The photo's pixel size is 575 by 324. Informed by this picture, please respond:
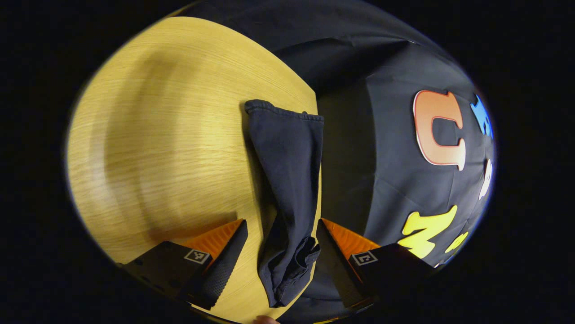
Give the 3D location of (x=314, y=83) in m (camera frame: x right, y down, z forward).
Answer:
(0.096, -0.310, 0.411)

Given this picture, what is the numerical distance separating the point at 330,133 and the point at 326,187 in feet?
0.667

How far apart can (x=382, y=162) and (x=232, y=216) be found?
1.287 feet

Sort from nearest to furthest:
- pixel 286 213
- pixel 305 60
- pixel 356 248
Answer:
1. pixel 356 248
2. pixel 286 213
3. pixel 305 60

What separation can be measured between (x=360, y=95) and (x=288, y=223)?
1.365 ft

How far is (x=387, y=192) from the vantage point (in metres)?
0.348

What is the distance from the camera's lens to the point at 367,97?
1.066ft

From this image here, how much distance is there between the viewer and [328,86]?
389mm

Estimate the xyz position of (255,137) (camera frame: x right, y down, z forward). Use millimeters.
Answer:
(-37, -37, 169)

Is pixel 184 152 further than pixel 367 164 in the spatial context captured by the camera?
No

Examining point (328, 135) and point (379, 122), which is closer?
point (379, 122)

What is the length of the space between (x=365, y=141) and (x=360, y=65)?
283 millimetres

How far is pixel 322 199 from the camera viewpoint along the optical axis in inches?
18.96

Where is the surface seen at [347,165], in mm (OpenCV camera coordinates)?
(186, 6, 407)

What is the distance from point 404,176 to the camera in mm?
319

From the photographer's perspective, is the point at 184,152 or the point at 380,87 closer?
the point at 184,152

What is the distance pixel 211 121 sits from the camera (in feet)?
0.442

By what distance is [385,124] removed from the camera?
31.8 centimetres

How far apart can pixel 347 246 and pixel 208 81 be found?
226 millimetres

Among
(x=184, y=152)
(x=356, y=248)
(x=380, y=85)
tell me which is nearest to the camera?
(x=356, y=248)

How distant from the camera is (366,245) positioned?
7.9cm

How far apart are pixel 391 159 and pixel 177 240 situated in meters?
0.479

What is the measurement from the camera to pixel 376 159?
34.8cm
